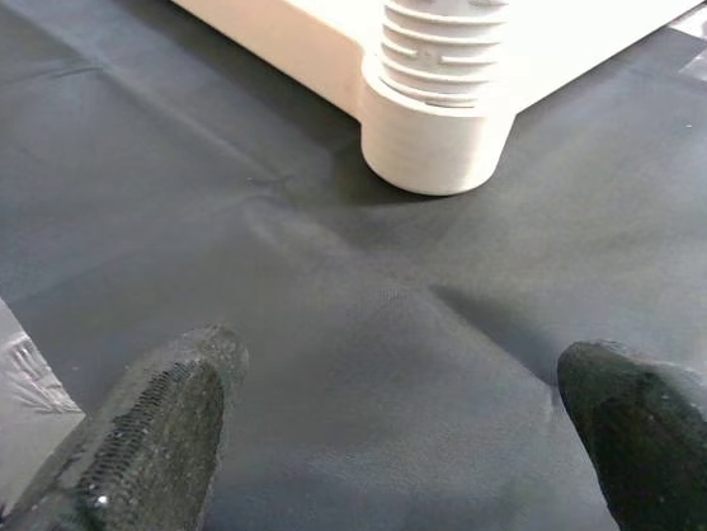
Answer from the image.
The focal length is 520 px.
**what depth is point [95, 366] at**
5.9 inches

**Work out how far point [613, 337] is from point [52, 385].**
6.6 inches

**Point [90, 440] is how far from point [126, 50]?**
10.3 inches

**Distance of point [613, 337] from the lens?**
6.3 inches

**Compute the depth of point [90, 440] in camera coordinates.**
2.5 inches

**Report the depth value at point [52, 385].**
5.7 inches

**Verify: point [208, 460] has smaller depth from the camera than point [126, 50]. Reply YES or NO.**
YES

**What's the camera's distance to point [702, 510]?**
2.4 inches

